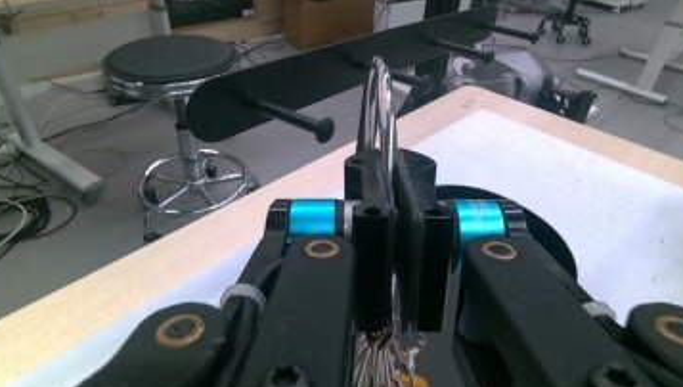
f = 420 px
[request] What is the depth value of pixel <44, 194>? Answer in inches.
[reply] roughly 52.8 inches
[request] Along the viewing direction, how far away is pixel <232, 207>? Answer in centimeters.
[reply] roughly 41.6 centimeters
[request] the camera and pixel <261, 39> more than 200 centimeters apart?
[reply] yes
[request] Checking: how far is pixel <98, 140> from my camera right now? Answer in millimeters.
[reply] roughly 1611 millimeters
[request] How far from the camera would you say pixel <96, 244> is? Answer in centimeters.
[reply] roughly 118.6 centimeters
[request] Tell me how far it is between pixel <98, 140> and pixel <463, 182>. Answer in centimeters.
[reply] roughly 159.5 centimeters
